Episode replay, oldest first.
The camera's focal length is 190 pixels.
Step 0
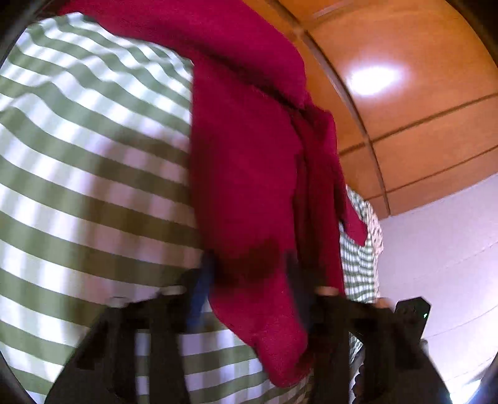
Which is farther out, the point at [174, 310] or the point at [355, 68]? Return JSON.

{"value": "point at [355, 68]"}

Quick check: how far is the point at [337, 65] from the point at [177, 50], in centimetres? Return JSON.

{"value_cm": 31.2}

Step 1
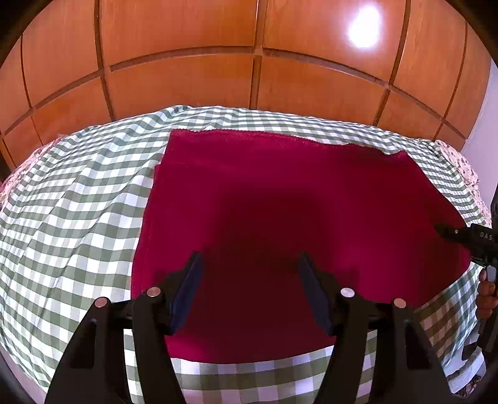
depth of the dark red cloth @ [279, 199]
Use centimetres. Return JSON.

{"value_cm": 19.5}

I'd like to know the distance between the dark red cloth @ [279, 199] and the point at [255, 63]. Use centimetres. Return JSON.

{"value_cm": 36.2}

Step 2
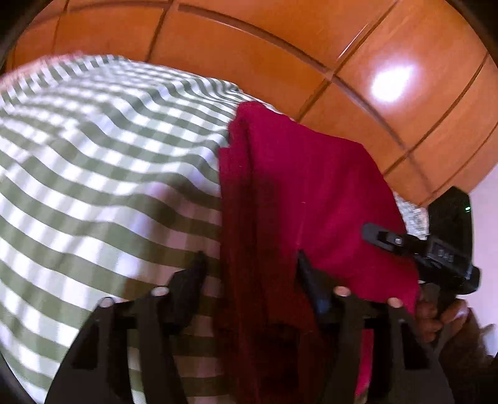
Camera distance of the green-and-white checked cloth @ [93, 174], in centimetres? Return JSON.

{"value_cm": 12.2}

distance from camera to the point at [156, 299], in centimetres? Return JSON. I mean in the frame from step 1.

{"value_cm": 6.9}

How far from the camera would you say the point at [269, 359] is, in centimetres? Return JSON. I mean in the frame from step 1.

{"value_cm": 10.9}

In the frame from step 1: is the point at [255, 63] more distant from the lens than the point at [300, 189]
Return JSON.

{"value": true}

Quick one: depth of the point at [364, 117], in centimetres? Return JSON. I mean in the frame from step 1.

{"value_cm": 45.8}

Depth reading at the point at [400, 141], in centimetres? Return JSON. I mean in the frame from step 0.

{"value_cm": 41.6}

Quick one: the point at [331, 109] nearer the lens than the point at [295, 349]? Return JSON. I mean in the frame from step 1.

{"value": false}

